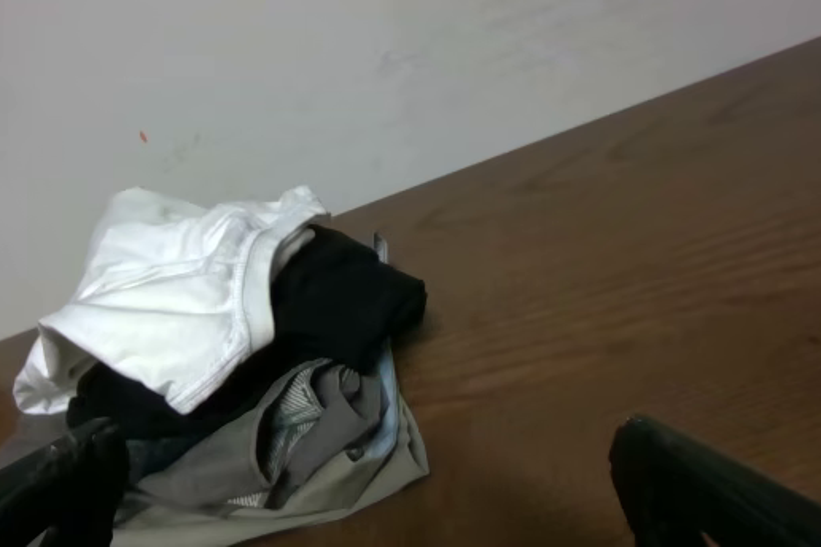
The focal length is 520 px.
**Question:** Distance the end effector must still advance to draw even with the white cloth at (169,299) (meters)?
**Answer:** approximately 0.178 meters

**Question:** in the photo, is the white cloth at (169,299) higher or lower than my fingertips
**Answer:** higher

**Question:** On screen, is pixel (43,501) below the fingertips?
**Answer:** yes

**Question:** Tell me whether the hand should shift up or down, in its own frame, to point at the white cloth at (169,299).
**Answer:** down

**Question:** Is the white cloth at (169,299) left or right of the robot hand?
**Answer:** left

